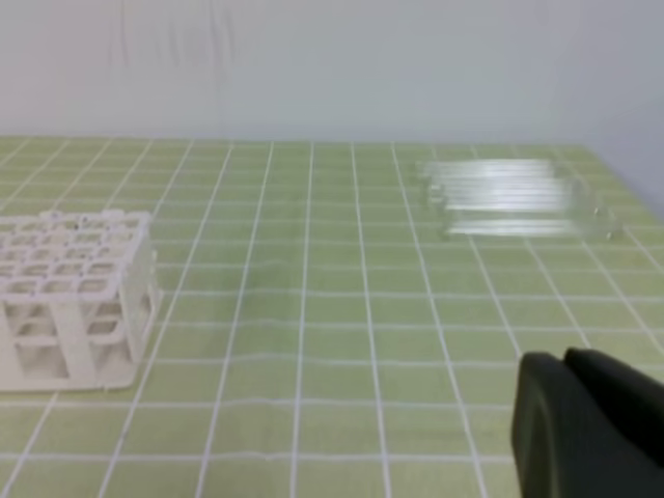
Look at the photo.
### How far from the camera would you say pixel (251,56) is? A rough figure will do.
Measured from the camera, pixel (251,56) is 73 cm away.

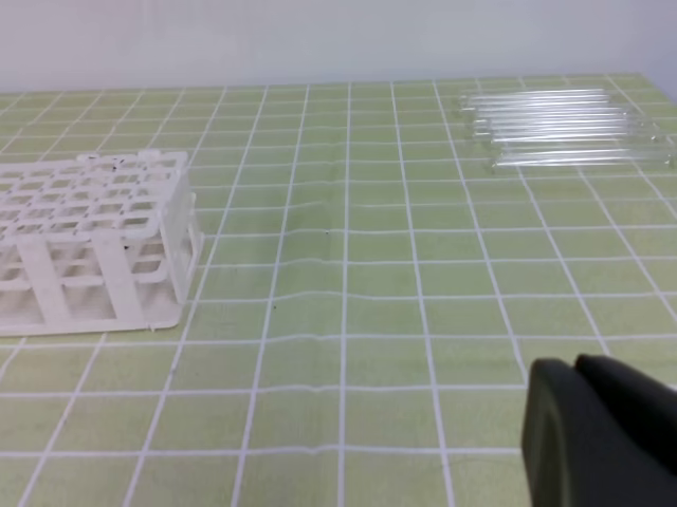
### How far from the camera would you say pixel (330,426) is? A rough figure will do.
Measured from the camera, pixel (330,426) is 32 cm away.

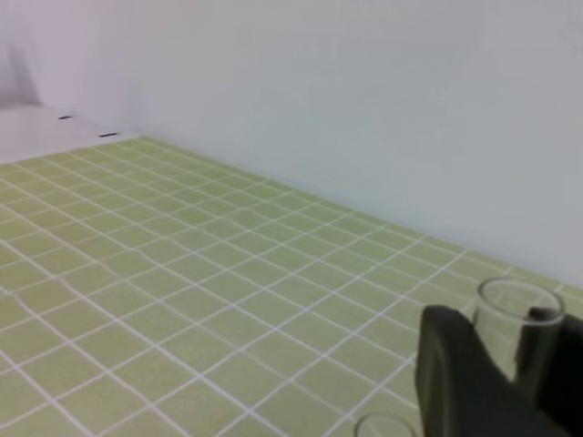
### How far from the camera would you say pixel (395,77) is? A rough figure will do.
Measured from the camera, pixel (395,77) is 59 cm away.

